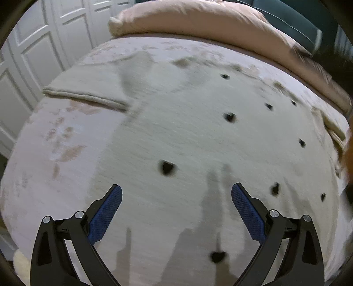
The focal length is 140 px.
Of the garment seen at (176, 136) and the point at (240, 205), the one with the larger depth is the garment seen at (176, 136).
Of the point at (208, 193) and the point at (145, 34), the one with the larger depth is the point at (145, 34).
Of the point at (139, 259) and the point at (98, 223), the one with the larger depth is the point at (139, 259).
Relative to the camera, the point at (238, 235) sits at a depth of 13.3 cm.
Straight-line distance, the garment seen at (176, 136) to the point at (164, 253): 15.8 cm.
